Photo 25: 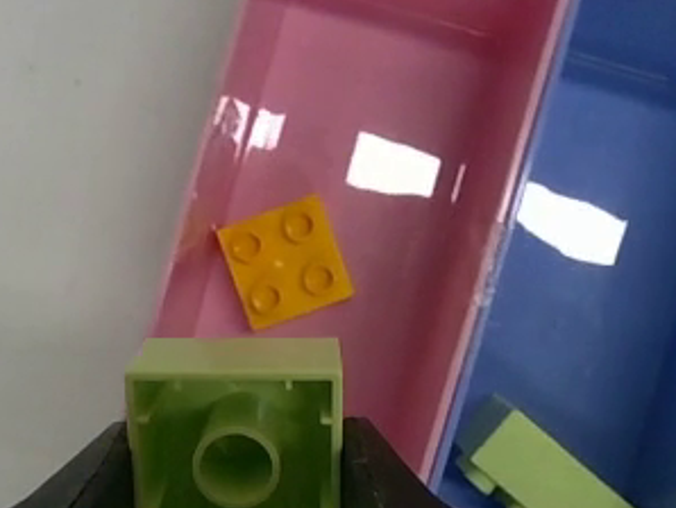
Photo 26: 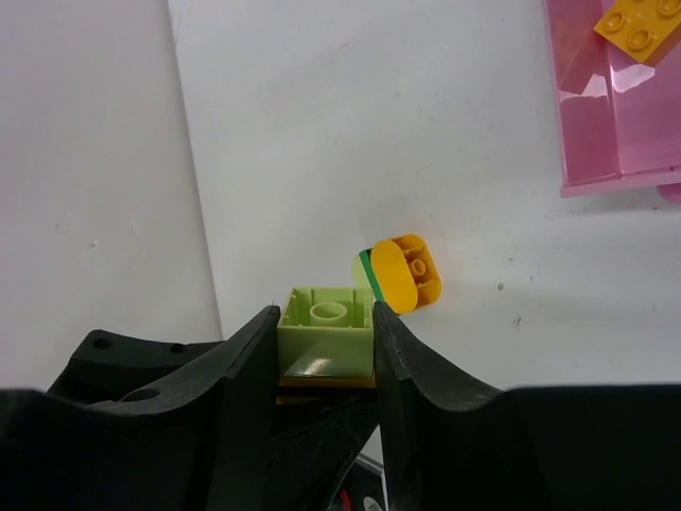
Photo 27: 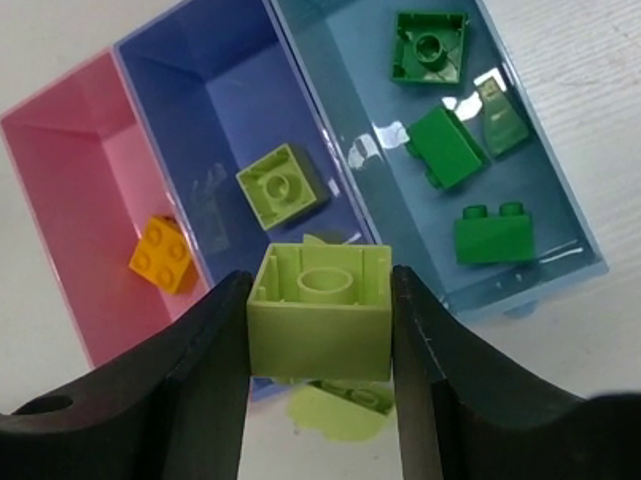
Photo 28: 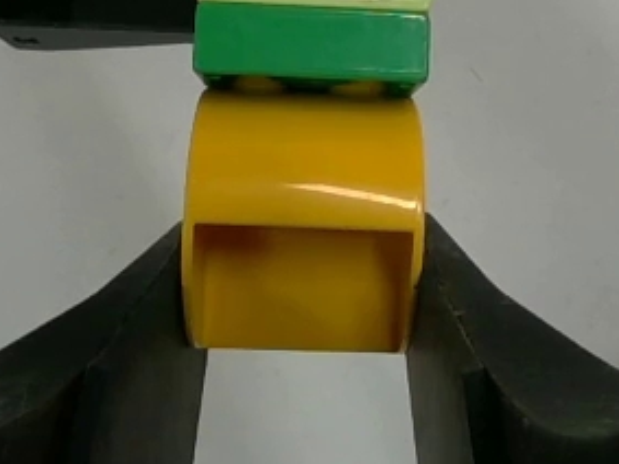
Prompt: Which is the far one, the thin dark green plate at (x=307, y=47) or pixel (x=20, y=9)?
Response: Pixel (x=20, y=9) is farther.

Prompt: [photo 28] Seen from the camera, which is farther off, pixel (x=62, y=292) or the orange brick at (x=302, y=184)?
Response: Pixel (x=62, y=292) is further.

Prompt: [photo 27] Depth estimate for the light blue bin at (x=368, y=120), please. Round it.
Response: Depth: 0.31 m.

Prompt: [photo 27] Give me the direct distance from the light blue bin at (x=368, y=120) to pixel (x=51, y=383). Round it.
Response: About 0.25 m apart.

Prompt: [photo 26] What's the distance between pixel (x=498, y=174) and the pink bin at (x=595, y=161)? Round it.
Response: Approximately 0.08 m.

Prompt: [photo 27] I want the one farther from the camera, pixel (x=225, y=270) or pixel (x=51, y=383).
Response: I think pixel (x=51, y=383).

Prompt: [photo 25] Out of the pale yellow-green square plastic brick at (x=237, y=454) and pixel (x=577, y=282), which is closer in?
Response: I'd say the pale yellow-green square plastic brick at (x=237, y=454).

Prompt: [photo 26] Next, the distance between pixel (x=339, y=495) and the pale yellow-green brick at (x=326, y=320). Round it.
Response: About 0.47 m.

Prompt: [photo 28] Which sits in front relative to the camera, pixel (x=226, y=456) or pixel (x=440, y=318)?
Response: Pixel (x=440, y=318) is nearer.

